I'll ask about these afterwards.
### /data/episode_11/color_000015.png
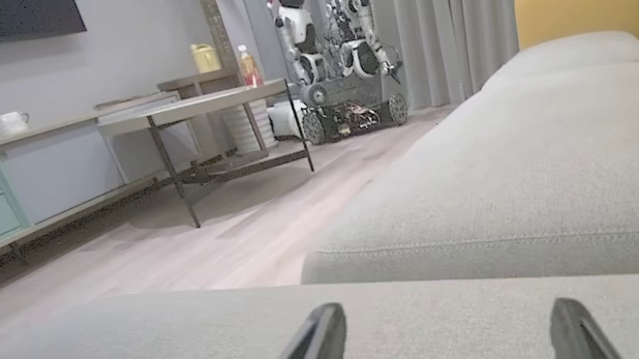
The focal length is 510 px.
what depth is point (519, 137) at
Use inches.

The camera is 29 inches from point (519, 137).

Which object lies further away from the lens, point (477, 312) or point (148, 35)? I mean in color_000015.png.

I think point (148, 35).

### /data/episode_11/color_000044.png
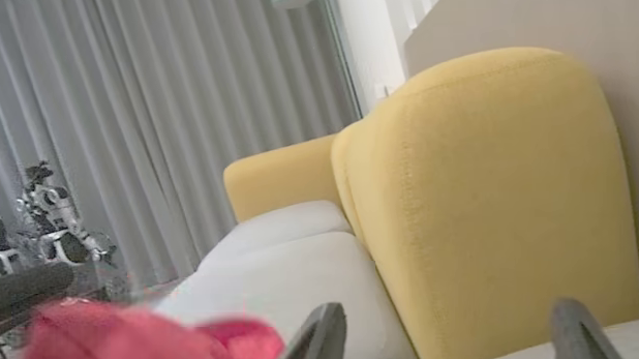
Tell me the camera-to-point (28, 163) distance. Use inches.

Close to 152 inches.

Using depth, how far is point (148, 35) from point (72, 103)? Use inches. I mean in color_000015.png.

27 inches or so.

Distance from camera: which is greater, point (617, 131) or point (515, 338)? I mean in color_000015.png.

That would be point (617, 131).

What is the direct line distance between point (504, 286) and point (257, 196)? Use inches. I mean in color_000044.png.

Best guess: 99 inches.

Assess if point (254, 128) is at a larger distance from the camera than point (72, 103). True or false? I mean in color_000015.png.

true

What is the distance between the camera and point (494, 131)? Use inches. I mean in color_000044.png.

Estimated at 22 inches.

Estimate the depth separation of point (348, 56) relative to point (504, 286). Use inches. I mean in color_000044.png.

The gap is 114 inches.

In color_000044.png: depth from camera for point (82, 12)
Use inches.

Around 151 inches.

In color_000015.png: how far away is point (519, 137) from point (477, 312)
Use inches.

They're about 19 inches apart.

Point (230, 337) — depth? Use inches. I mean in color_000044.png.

11 inches or so.

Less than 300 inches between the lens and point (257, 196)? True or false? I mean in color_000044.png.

true

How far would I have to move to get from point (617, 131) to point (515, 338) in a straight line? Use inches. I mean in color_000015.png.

Roughly 20 inches.

